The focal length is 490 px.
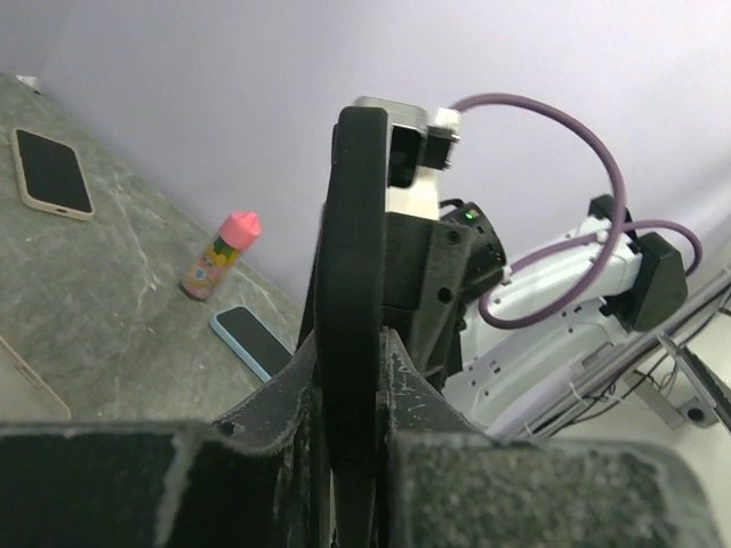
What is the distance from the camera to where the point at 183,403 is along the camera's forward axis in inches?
19.60

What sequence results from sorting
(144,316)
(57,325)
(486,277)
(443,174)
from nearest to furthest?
(486,277) → (57,325) → (144,316) → (443,174)

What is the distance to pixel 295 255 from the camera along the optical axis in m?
0.827

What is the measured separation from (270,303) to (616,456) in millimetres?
739

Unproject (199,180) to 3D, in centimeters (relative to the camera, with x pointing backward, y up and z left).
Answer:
(-81.2, 15.2, 27.0)

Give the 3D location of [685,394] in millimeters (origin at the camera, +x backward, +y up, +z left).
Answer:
(-824, -207, -552)

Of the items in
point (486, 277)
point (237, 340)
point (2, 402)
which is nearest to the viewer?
point (486, 277)

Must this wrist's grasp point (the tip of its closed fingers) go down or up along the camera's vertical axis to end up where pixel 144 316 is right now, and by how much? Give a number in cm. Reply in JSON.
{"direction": "down", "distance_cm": 2.9}

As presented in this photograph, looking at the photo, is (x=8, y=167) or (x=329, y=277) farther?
(x=8, y=167)

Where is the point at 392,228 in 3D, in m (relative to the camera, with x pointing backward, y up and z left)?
(-0.266, 0.024, -0.015)

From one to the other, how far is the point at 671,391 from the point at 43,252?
3.096 feet

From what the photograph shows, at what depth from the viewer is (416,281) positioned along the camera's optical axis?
25.9 cm

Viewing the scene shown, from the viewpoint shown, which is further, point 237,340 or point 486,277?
point 237,340

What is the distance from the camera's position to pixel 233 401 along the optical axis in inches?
21.50

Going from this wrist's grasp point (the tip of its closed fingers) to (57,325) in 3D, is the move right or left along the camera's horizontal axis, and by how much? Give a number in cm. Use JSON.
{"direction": "left", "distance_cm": 28.6}

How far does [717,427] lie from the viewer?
3.366ft

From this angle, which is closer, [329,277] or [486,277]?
[329,277]

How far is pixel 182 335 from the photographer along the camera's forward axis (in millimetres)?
569

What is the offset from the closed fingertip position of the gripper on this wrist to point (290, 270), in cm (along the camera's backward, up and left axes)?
(-68.8, 2.5, 12.4)

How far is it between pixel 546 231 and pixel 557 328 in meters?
0.307

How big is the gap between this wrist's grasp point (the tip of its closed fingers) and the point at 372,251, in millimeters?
71

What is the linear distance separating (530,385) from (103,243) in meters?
0.515

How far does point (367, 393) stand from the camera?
0.084m

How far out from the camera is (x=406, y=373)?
0.102 meters

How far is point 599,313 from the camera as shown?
0.477 m

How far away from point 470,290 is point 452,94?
458 mm

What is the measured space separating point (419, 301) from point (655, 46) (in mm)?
676
